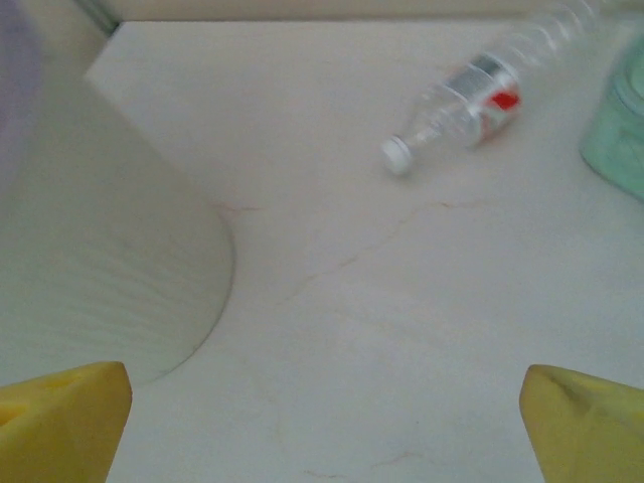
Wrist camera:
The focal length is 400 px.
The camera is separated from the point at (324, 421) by 0.321 metres.
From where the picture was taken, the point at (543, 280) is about 0.310 metres away.
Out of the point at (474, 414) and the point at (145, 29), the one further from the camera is the point at (145, 29).
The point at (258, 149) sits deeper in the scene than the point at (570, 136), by 0.121 metres.
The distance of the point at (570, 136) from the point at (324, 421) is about 0.327 metres.
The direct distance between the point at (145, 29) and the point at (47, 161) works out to 0.589 metres.
